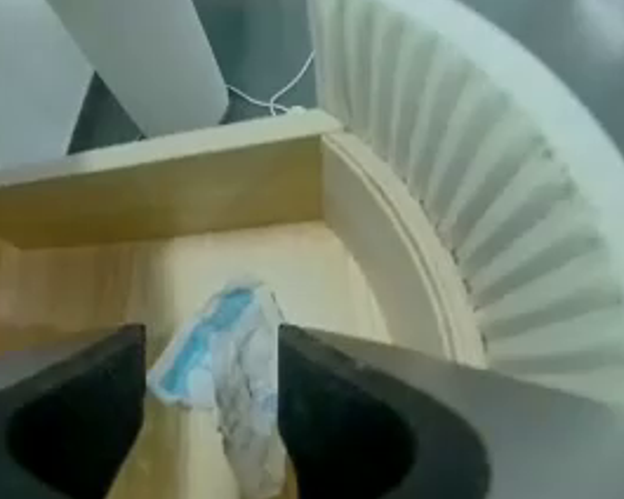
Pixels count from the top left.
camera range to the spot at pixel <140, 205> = 20 cm.
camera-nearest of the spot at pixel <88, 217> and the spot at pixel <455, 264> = The spot at pixel <455, 264>.
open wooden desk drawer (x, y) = <142, 191>
